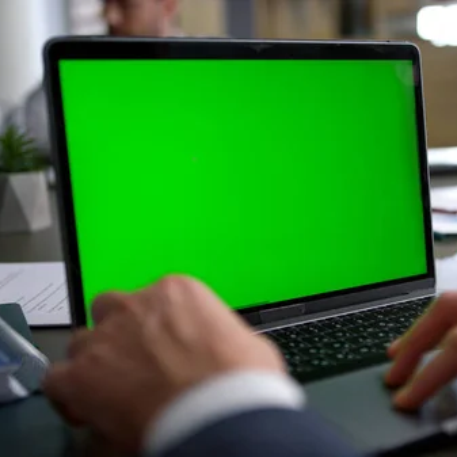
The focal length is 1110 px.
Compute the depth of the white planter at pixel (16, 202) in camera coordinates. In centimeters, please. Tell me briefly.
It's about 127.9 cm away.
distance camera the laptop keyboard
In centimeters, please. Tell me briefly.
82.9 cm.
